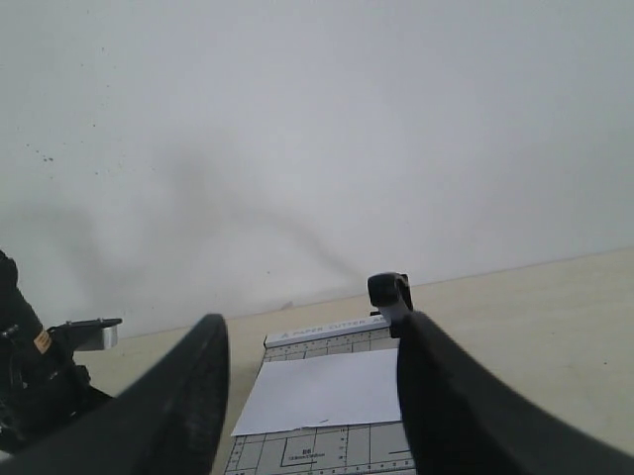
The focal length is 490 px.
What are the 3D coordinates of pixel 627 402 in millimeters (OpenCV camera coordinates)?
(277, 165, 437)

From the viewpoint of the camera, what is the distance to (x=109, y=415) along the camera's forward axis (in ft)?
0.24

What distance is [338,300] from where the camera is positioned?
75.9 centimetres

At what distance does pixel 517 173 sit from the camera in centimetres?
65.5

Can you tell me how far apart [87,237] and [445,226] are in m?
0.55

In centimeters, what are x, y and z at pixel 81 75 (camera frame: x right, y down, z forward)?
(-32.3, -19.4, 68.0)

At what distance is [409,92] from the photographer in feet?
2.07

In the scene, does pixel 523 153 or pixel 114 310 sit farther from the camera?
pixel 114 310

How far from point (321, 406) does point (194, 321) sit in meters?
0.39

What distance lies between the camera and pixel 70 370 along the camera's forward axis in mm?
416

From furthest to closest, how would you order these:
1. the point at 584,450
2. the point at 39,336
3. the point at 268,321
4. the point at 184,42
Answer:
the point at 268,321 > the point at 184,42 > the point at 39,336 > the point at 584,450

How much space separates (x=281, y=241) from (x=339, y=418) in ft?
1.06

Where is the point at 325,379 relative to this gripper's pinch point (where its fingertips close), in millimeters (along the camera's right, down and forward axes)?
(11, 143, 405)

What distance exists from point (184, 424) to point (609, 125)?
0.68 metres

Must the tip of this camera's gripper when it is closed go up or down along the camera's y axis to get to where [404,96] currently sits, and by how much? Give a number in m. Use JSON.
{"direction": "up", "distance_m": 0.188}

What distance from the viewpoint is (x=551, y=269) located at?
2.209 ft

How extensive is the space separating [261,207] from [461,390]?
64.8 centimetres

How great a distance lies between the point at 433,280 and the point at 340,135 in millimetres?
260

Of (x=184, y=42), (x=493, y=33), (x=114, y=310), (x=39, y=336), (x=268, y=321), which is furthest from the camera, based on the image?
(x=114, y=310)

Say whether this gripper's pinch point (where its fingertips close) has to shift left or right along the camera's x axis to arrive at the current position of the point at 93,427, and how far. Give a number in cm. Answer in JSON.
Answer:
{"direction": "left", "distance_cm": 3.1}

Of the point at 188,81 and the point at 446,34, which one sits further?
the point at 188,81

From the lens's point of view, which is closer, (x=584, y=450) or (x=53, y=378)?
(x=584, y=450)

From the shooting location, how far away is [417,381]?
102 mm

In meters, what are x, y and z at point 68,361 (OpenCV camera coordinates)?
(-0.209, 0.123, 0.417)

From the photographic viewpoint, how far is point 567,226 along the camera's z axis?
673 millimetres

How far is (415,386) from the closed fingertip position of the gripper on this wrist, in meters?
0.03

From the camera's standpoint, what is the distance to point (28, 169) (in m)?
0.74
